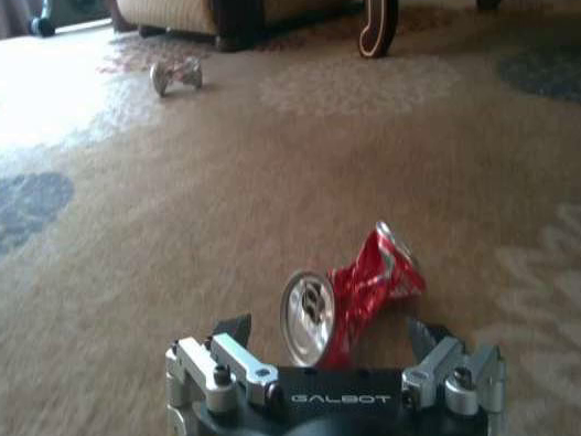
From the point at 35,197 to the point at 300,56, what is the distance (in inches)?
26.36

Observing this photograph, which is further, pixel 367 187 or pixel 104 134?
pixel 104 134

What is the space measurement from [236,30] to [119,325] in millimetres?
974

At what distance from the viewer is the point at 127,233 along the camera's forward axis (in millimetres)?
419

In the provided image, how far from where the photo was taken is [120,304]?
33.0 cm

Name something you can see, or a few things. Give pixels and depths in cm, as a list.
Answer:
- crushed can (348, 291): 26.0 cm

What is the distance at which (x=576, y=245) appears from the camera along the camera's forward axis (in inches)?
11.80

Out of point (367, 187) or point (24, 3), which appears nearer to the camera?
point (367, 187)

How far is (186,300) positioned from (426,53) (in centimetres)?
75.4

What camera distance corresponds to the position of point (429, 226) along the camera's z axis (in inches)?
13.76

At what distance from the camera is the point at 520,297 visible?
0.877 feet

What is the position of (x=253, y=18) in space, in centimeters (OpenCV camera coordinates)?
(-12.1, -48.5, 115.6)

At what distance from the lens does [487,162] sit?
0.427 meters

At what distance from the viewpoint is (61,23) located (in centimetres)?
225.6

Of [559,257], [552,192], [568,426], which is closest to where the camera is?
[568,426]

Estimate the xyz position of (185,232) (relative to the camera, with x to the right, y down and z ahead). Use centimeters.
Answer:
(-11.6, 1.2, 40.5)

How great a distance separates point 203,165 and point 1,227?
0.828ft

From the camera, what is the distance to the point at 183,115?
28.48 inches
